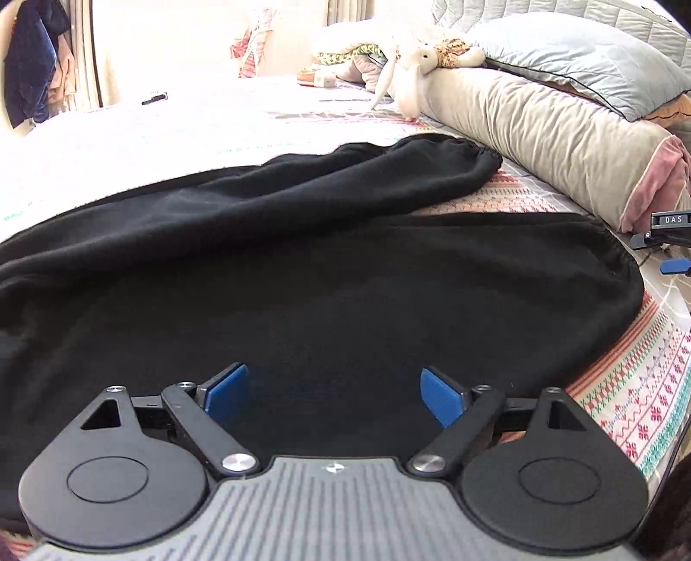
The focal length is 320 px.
which farther the long beige bolster located at (552, 138) vs the white plush rabbit located at (414, 64) - The white plush rabbit.
measured depth of the surface at (236, 349) - 190 mm.
the surface at (296, 421) range from camera - 165 mm.
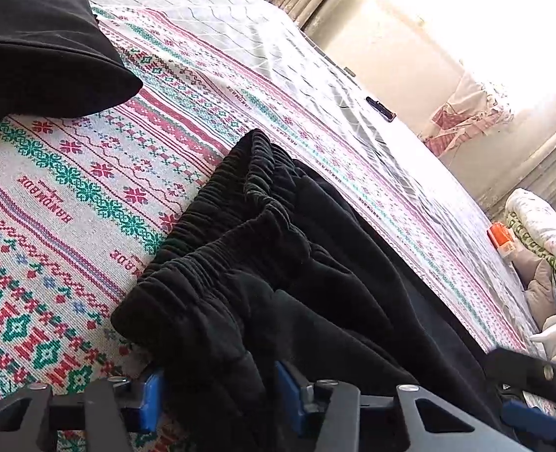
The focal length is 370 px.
which farther the surface at (249, 261) vs the surface at (95, 354) - The surface at (249, 261).
measured depth of the surface at (184, 11) - 628 mm.
the surface at (139, 102) range from camera - 291 mm.
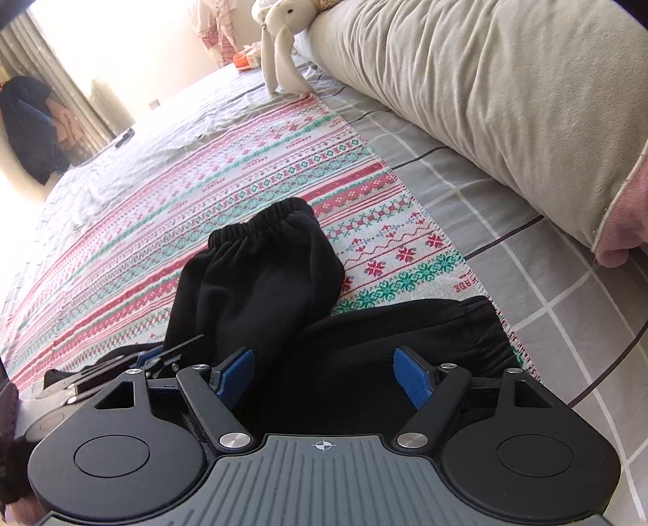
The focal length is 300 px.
which farther the surface at (85, 169) vs the black cloth located at (258, 283) - The surface at (85, 169).
measured depth of the grey checked sheet located at (526, 323) - 176 mm.
the surface at (248, 255) range from camera - 243 mm.
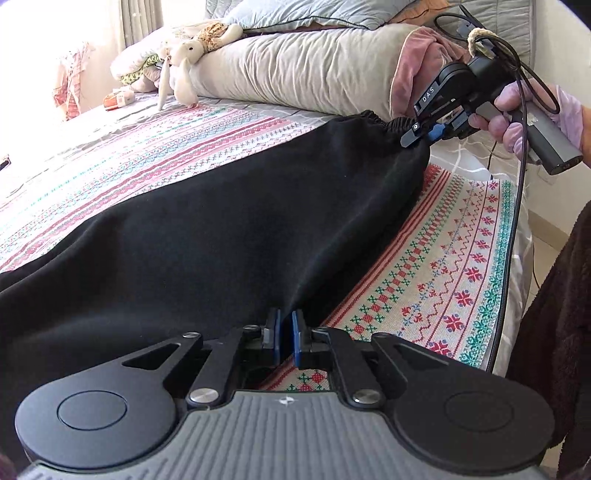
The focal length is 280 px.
which farther the surface at (166, 379) vs the stuffed rabbit located at (185, 70) - The stuffed rabbit located at (185, 70).
measured depth of the patterned bedspread located at (443, 281) - 198 mm.
the long grey pillow located at (303, 74) range from camera - 454 mm.
